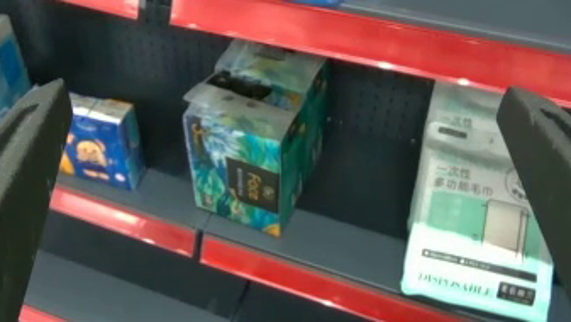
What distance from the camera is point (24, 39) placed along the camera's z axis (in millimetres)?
885

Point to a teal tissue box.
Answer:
(251, 139)

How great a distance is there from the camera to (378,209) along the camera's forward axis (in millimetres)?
820

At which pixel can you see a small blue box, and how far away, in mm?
[100, 141], 739 mm

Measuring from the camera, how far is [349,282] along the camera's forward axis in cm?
73.3

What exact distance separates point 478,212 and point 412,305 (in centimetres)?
14.4

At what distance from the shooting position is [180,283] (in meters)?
1.08

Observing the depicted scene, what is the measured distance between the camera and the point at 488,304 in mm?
702

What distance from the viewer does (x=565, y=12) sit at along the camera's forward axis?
47.9cm

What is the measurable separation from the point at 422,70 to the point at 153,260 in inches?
31.39

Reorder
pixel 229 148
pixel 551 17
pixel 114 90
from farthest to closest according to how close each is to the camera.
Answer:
pixel 114 90 → pixel 229 148 → pixel 551 17

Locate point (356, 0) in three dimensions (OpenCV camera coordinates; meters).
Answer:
(0.061, -0.138, 0.479)

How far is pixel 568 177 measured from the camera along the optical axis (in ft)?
0.35

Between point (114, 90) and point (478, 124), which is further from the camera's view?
point (114, 90)

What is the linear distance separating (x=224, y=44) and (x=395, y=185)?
1.112 feet

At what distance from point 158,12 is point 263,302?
0.70 metres

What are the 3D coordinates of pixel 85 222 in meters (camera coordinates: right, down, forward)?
(-0.420, 0.131, 1.151)

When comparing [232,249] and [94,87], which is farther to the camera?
[94,87]

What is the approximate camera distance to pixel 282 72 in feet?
2.35

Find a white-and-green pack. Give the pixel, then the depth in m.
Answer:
(483, 221), 0.722 m
